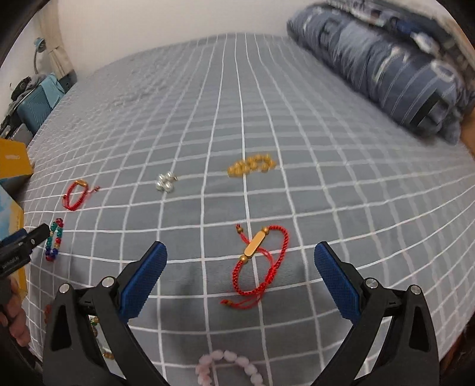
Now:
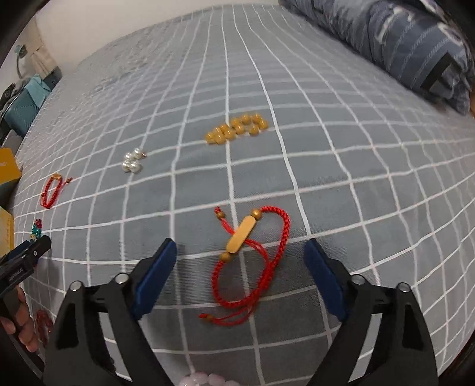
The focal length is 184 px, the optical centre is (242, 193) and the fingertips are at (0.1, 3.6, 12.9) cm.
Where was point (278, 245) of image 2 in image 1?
[280, 252]
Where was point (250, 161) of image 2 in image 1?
[261, 192]
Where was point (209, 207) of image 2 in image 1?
[231, 223]
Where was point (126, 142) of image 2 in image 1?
[157, 164]
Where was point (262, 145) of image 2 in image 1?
[270, 181]
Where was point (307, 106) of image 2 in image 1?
[306, 149]
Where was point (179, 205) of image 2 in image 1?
[207, 221]
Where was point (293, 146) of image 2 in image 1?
[293, 182]
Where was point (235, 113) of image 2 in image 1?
[250, 152]
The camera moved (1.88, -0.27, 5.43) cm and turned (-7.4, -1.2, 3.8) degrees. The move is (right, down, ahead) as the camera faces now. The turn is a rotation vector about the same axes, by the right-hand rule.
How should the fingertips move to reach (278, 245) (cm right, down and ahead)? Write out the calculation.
Match in image 1: (280, 252)
Lens distortion: too large to triangulate
Estimated depth ~ 12.1 cm
Right of the camera ~ 2.5 cm
Down from the camera ~ 3.5 cm
Offset = (right, down, depth) - fingertips = (2.5, 3.5, 12.1) - (0.1, 3.6, 12.9) = (2.4, -0.1, -0.8) cm
Between the fingers? maybe
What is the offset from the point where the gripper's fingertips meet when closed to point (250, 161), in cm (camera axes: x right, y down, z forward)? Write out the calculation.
Match in image 1: (261, 192)
Lens distortion: small
Corrected for the turn = (261, 192) rotated by (7.4, 1.2, -3.8) degrees = (264, 167)
Parallax in x = 264 - 250 = 14 px
Pixels from centre = 264 - 242 = 22 px
Depth = (focal length * move right - pixels from centre * move ahead) / parallax = (184 * 1.88 - 22 * 5.43) / 14 = (345.92 - 119.46) / 14 = 226.46 / 14 = 16.2 cm
Right of the camera = (x - centre x) * depth / focal length = (250 - 242) * 16.2 / 184 = 0.7 cm
Down from the camera = (y - centre y) * depth / focal length = (161 - 193) * 16.2 / 184 = -2.8 cm
Offset = (right, down, depth) - fingertips = (0.7, -2.8, 16.2) - (0.1, 3.6, 12.9) = (0.6, -6.4, 3.3) cm
Between the fingers? no
